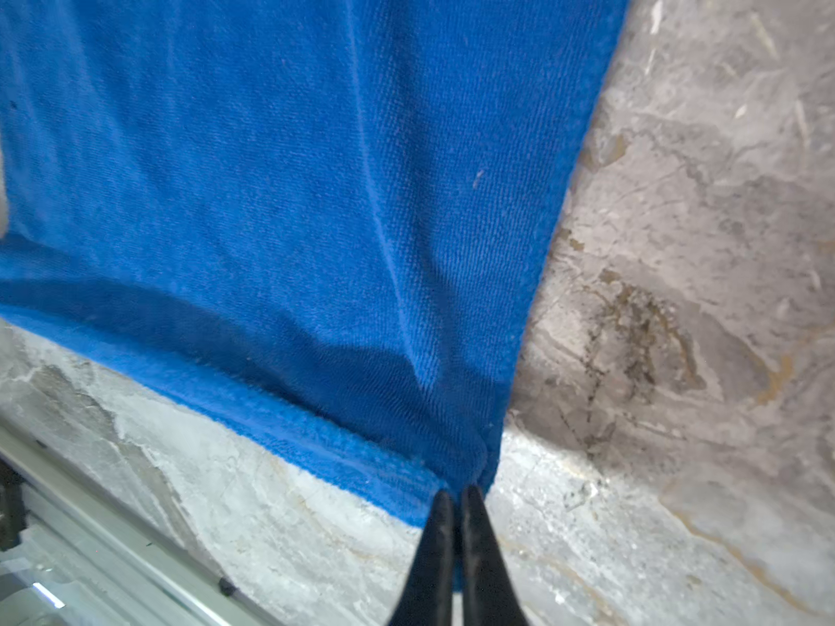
The blue towel seen at 287,175 is at a depth of 12 cm.
For pointing at the blue towel seen at 287,175, the required shift in the wrist image is up.
